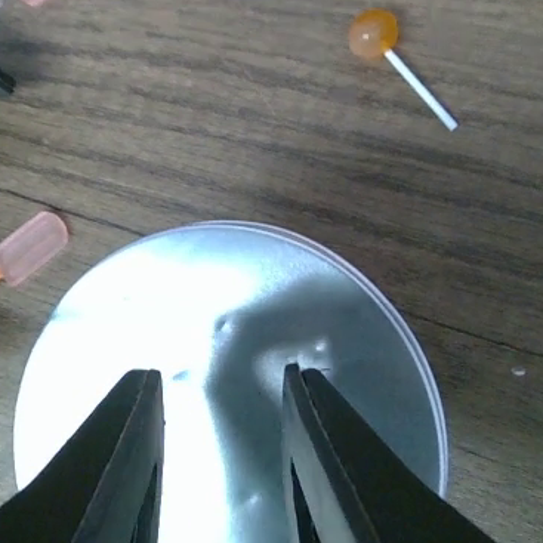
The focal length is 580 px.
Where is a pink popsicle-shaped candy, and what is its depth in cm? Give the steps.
Position in the image: (25, 252)
Endpoints: (9, 237), (36, 271)
Size in pixels = √((36 − 9)² + (271 − 237)²) = 43 px
Physical size ≈ 1.5 cm
Distance = focal length × physical size ÷ size in pixels = 580 × 1.5 ÷ 43 = 20.2 cm
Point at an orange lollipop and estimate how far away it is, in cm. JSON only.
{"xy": [373, 30], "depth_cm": 16.8}
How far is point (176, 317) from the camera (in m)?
0.115
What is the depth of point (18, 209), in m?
0.207
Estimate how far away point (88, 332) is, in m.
0.120
